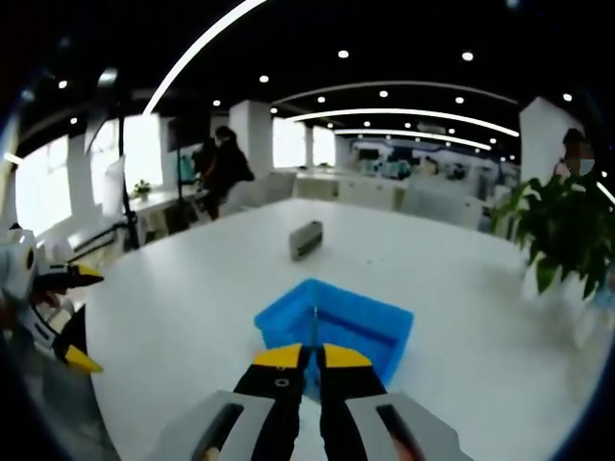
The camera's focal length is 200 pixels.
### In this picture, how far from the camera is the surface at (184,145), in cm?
138.0 cm

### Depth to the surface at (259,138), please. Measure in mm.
3795 mm

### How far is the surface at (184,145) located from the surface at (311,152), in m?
4.779 m

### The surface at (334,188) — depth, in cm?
353.4 cm

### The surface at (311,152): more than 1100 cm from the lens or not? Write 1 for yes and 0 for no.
0

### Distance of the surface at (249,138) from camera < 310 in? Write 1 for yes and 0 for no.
1

